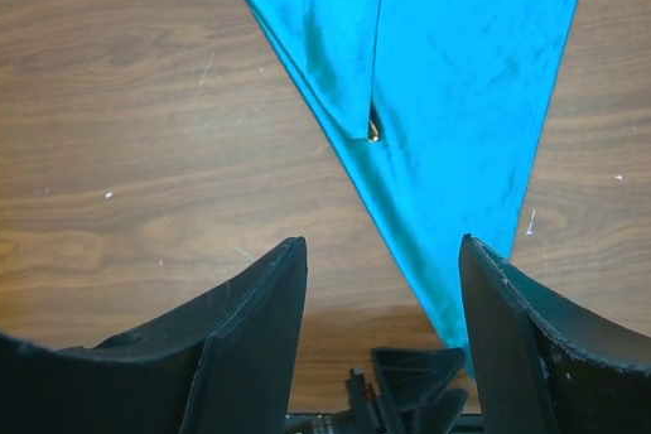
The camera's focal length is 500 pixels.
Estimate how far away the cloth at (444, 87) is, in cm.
45.4
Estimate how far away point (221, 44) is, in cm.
47.7
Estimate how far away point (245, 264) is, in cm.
48.7
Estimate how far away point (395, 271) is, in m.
0.462
